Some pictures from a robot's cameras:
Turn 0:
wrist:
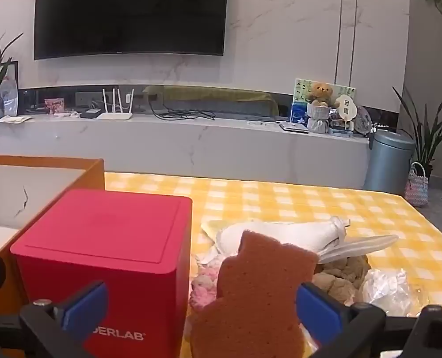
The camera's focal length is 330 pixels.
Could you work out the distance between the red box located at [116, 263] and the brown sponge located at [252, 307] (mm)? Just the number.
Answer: 97
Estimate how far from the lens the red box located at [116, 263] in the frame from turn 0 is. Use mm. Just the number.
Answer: 190
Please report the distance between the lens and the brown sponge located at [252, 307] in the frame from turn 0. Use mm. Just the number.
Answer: 214
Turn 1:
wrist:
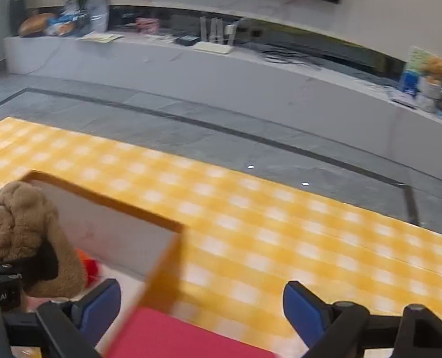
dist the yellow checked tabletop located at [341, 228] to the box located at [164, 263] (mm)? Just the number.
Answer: 329
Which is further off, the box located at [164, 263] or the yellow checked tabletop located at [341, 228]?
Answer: yellow checked tabletop
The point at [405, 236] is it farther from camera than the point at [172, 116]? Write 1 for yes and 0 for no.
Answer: 0
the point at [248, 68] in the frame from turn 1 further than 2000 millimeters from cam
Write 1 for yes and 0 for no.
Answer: 0
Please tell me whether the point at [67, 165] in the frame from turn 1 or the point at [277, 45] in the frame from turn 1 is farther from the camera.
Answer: point at [277, 45] in the frame from turn 1
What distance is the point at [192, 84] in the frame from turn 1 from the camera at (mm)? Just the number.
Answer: 1768
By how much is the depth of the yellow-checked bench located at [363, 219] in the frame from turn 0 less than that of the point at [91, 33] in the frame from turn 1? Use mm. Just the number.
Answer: 1358
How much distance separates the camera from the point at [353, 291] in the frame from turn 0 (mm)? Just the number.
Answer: 280
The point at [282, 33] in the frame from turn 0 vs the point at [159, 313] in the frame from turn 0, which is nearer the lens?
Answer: point at [159, 313] in the frame from turn 0
